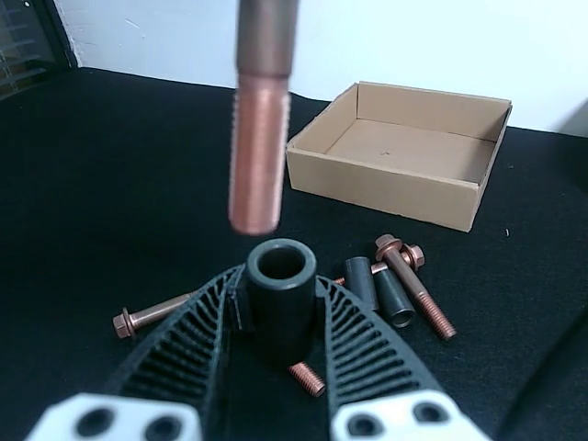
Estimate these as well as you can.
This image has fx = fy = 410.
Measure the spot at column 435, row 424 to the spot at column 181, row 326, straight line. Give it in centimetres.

Approximately 6.1 centimetres.

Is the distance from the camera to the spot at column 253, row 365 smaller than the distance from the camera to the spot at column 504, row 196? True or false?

True.

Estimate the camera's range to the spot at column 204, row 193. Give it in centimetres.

Approximately 37.3 centimetres.

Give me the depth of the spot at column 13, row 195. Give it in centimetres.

Approximately 39.3 centimetres.

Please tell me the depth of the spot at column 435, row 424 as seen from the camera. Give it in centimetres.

Approximately 7.5 centimetres.

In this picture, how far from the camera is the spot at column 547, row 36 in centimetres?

Approximately 36.6 centimetres.

